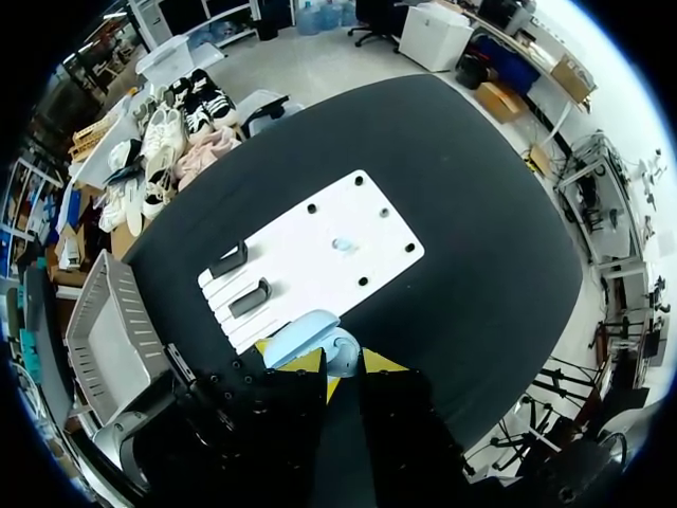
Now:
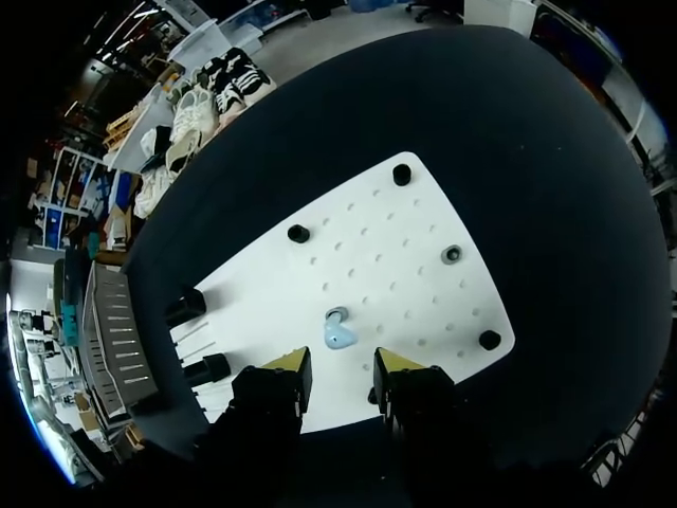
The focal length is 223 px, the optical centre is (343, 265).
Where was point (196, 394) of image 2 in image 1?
[229, 336]
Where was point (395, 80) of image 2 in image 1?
[351, 129]
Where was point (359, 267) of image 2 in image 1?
[344, 221]
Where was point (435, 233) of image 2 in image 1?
[375, 205]
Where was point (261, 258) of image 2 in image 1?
[290, 223]
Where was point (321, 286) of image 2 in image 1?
[326, 231]
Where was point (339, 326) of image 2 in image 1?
[344, 240]
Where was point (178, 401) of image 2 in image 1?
[202, 360]
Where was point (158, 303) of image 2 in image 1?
[183, 275]
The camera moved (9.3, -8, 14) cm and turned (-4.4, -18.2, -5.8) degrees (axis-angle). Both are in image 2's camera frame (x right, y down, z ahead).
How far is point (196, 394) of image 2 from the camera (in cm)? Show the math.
Match in image 1: (229, 336)
Lens distortion: too large to triangulate
Depth by eye ≈ 18.1 cm
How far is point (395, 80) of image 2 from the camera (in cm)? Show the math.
Match in image 1: (351, 129)
Lens distortion: too large to triangulate
Depth by eye ≈ 15.6 cm
